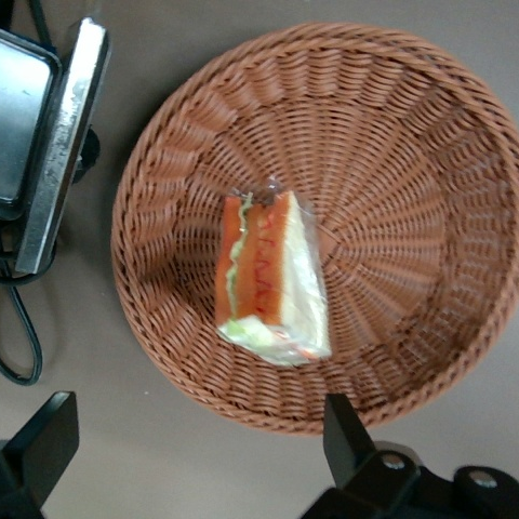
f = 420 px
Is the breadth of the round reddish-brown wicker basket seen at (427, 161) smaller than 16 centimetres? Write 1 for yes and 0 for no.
0
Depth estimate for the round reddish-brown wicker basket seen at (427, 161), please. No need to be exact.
31 centimetres
